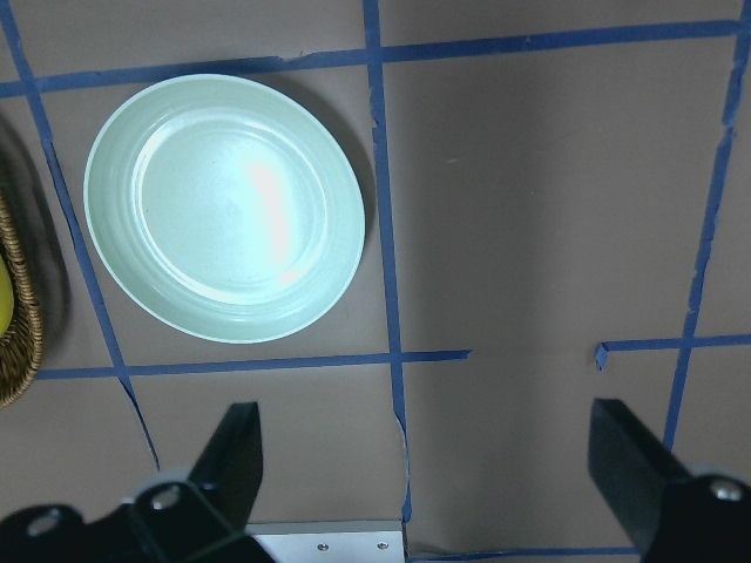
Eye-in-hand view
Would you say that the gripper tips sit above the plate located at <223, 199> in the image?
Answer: No.
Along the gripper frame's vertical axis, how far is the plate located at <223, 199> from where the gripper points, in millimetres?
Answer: It's 46 millimetres up.
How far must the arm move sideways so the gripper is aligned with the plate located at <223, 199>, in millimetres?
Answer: 133 millimetres to the left.
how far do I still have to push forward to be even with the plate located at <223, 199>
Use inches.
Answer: Roughly 9.8 inches ahead of the tips.
